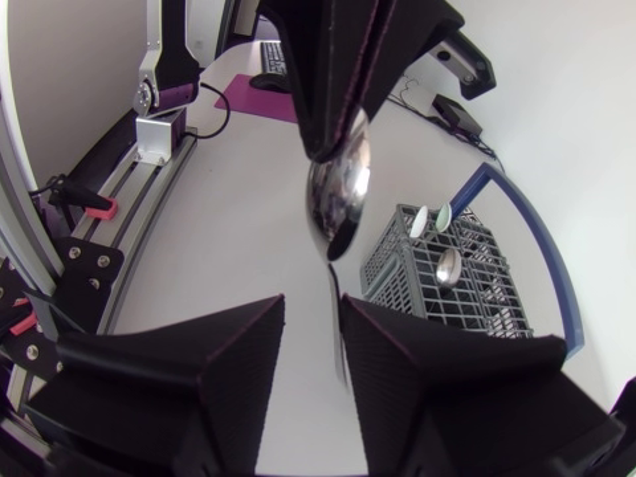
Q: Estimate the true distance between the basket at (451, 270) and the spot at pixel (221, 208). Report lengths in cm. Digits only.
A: 30.6
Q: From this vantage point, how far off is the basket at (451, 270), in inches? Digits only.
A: 9.7
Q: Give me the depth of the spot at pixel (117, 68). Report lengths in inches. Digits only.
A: 51.0
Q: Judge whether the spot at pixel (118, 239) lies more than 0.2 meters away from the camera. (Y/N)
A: Y
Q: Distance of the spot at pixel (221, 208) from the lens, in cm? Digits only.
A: 40.7
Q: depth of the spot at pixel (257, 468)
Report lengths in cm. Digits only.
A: 21.4
